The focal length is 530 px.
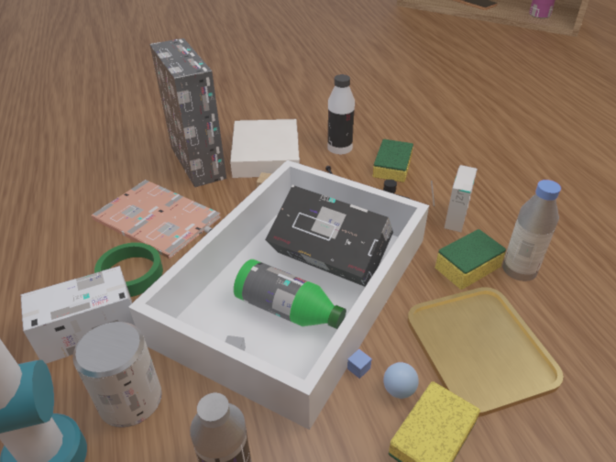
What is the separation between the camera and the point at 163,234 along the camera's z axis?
87.9 cm

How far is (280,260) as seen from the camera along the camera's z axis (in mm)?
838

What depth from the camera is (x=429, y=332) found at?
2.387ft

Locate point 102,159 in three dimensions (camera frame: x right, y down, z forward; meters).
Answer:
(-0.404, -0.142, 1.065)

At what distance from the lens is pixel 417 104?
1.23 metres

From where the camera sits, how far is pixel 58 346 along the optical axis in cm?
69.3

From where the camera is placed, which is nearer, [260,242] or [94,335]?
[94,335]

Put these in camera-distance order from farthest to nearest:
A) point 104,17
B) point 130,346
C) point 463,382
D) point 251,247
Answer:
point 104,17, point 251,247, point 463,382, point 130,346

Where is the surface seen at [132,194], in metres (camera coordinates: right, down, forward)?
(-0.312, -0.064, 0.960)

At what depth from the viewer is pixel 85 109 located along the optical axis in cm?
121.7

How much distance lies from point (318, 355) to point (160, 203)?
42.0cm

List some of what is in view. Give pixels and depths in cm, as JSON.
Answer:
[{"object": "bottle", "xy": [219, 431], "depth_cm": 51.8}, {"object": "box", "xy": [263, 147], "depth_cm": 102.5}, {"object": "tray", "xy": [484, 350], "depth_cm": 70.3}]

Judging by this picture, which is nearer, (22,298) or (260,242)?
(22,298)

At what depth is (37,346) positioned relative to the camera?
0.68 metres

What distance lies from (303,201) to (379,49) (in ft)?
2.75

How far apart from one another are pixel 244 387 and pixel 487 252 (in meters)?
0.41

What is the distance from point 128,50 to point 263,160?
2.356ft

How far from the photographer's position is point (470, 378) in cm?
67.1
